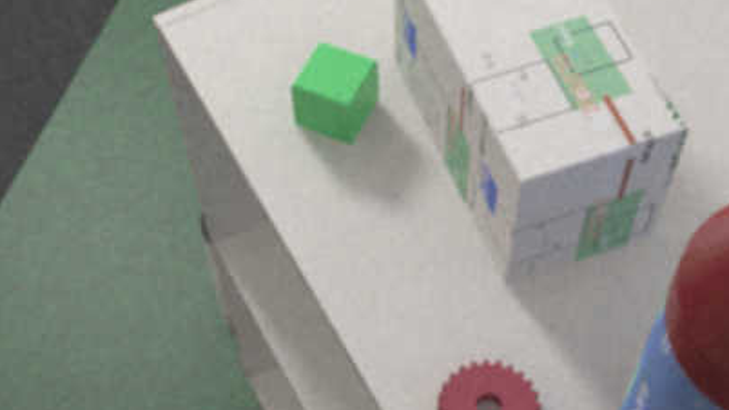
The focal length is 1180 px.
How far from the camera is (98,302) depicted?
0.925 metres

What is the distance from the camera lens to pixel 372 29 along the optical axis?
21.78 inches

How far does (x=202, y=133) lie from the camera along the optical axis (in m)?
0.632

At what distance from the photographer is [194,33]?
0.555 meters

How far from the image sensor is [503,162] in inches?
16.89

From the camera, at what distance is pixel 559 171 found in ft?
1.374

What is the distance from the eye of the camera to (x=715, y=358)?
1.048 feet

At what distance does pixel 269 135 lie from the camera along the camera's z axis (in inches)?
20.51
